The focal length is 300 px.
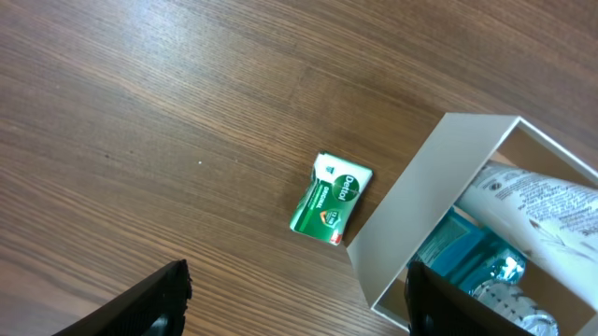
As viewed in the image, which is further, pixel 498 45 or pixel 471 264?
pixel 498 45

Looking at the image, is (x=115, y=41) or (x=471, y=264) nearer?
(x=471, y=264)

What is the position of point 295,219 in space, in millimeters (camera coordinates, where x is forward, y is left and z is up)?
(312, 4, -52)

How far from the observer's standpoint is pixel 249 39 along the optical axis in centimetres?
29.9

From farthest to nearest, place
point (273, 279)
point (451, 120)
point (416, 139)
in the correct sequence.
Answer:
point (273, 279) → point (416, 139) → point (451, 120)

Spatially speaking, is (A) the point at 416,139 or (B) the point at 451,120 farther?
(A) the point at 416,139

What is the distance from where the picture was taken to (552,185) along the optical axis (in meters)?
0.193

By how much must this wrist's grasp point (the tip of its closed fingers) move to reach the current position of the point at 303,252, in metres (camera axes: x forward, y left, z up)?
(0.251, -0.005, -0.062)

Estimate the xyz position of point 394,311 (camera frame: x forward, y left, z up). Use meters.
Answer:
(0.260, -0.082, -0.123)

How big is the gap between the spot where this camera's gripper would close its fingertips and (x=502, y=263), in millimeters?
188

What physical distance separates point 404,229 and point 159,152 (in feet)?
0.843

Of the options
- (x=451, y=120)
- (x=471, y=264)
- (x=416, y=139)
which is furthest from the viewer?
(x=416, y=139)

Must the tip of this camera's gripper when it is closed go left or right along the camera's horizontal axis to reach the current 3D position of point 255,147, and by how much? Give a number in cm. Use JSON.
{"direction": "left", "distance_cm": 4.6}

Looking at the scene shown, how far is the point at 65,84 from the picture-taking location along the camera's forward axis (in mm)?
304

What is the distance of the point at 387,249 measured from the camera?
274 mm

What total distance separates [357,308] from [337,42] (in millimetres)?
302

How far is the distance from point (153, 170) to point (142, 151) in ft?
0.074

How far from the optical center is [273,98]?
0.311 m

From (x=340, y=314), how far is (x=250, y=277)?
0.117 metres

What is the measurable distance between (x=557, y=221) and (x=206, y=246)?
313mm

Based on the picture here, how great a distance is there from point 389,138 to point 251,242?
18.9 cm

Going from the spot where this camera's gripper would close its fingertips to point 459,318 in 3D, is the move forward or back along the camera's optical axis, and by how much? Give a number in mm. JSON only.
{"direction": "back", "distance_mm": 29}

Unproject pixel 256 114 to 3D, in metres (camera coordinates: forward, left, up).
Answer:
(0.314, 0.045, 0.056)

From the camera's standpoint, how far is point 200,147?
1.049 ft

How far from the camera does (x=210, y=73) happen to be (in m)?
0.305

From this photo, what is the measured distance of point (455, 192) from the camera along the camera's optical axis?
23.1 cm

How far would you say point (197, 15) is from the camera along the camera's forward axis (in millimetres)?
293
